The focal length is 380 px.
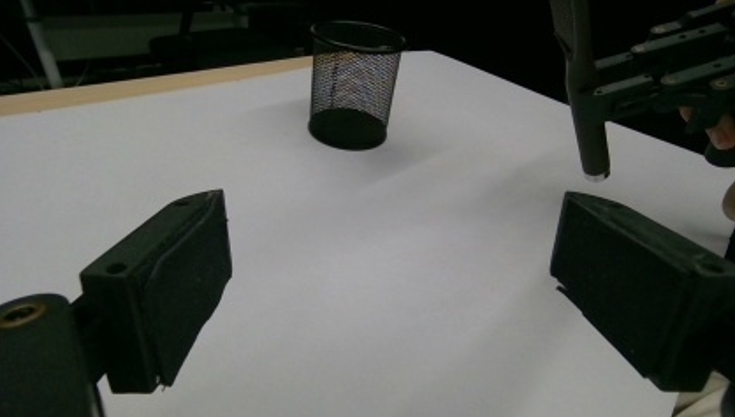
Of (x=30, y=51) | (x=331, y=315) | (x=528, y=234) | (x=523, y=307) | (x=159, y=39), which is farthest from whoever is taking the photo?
(x=30, y=51)

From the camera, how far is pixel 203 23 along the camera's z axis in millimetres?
1485

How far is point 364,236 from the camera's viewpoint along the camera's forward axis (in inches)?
11.10

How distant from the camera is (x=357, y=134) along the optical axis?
0.370m

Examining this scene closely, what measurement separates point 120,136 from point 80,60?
158.7cm

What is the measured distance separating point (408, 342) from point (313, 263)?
8.1 centimetres

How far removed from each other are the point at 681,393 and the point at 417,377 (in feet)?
0.505

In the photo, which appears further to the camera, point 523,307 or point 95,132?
point 95,132

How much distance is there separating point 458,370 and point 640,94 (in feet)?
0.644

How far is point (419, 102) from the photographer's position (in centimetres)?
50.0

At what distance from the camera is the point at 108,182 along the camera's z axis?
0.943 ft

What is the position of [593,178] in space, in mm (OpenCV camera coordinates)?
(175, -23, 294)

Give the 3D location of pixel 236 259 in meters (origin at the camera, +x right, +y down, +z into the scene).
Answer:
(-0.085, 0.033, 0.247)

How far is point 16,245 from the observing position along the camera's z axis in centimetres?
23.0

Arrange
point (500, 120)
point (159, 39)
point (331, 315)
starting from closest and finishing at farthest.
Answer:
1. point (331, 315)
2. point (500, 120)
3. point (159, 39)

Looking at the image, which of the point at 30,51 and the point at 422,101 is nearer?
the point at 422,101

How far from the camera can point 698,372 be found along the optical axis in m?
0.069

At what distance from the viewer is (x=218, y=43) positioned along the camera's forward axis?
1215 millimetres

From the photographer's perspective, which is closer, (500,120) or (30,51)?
(500,120)

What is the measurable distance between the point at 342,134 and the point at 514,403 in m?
0.263

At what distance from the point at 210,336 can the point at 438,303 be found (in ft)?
0.444

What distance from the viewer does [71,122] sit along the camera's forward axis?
344mm

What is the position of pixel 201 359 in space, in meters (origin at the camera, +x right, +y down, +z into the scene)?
(-0.084, 0.077, 0.192)
